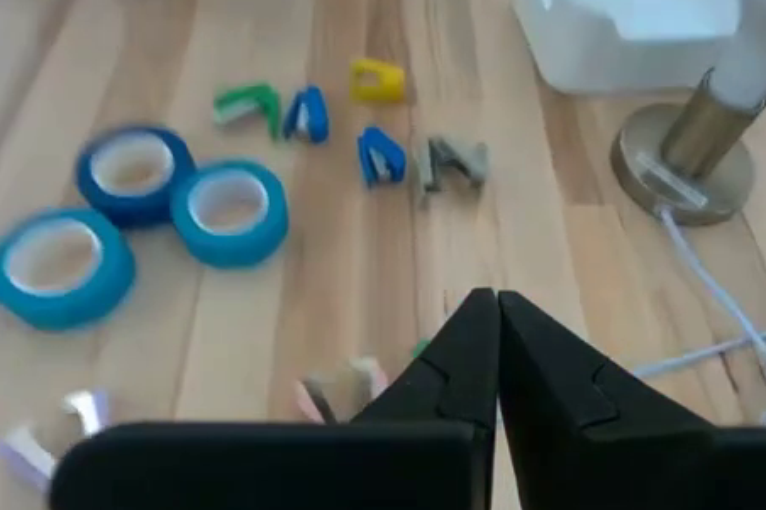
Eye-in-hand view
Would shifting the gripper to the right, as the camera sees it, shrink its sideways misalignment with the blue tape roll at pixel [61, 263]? no
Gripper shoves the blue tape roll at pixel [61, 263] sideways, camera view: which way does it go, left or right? left
